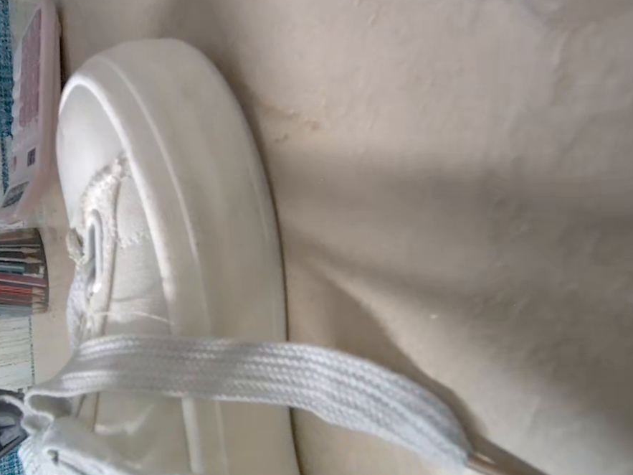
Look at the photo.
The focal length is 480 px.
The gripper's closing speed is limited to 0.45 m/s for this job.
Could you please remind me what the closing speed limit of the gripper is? The gripper's closing speed is limited to 0.45 m/s.
Camera-to-point at 593,396 range? roughly 9.7 centimetres
Is the point at 33,107 farther from the camera than the point at 560,198? yep
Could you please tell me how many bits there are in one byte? Eight bits.
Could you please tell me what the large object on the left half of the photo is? It is a shoe, seen with its toe pointing towards the top of the photo.
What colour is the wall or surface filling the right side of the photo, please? It is a beige or light greyish-brown colour.
Tell me if the point at 355,0 is beyond 22 centimetres from the camera. nope
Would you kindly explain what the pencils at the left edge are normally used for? They are normally used for drawing, writing or colouring.
